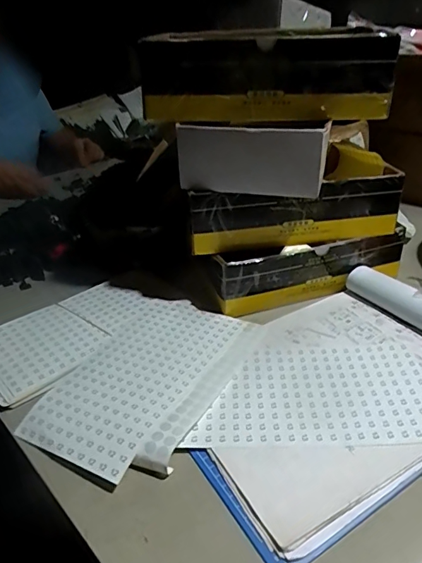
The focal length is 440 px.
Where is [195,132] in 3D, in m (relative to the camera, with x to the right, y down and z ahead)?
(-0.015, -0.145, 0.430)

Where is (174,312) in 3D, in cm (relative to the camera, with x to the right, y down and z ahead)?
(-4.3, 3.7, 52.7)

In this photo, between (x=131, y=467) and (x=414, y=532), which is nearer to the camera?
(x=414, y=532)

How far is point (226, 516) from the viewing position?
0.32 meters

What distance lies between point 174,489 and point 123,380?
119 mm

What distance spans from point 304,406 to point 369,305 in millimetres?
177

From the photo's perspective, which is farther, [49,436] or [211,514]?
[49,436]

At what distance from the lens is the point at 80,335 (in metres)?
0.49

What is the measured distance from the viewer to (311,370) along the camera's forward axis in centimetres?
43.9

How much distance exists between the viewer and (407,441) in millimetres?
363

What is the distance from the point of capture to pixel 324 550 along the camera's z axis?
30.1 centimetres

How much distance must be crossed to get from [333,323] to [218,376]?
0.504 ft

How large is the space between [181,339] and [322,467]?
197 mm

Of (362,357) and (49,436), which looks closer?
(49,436)

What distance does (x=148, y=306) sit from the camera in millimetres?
538

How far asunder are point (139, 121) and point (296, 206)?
91.5 centimetres

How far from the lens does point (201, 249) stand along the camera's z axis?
1.641 ft

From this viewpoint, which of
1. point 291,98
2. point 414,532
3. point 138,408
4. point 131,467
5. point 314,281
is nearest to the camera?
point 414,532

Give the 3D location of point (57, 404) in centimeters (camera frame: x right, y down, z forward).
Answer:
(-14.1, 11.3, 40.8)

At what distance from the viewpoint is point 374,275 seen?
0.53m

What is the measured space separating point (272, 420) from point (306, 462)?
0.05 metres

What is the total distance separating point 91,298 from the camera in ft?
1.82

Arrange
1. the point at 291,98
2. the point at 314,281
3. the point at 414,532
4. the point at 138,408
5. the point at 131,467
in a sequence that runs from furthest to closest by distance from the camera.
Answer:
the point at 314,281 > the point at 291,98 > the point at 138,408 > the point at 131,467 > the point at 414,532
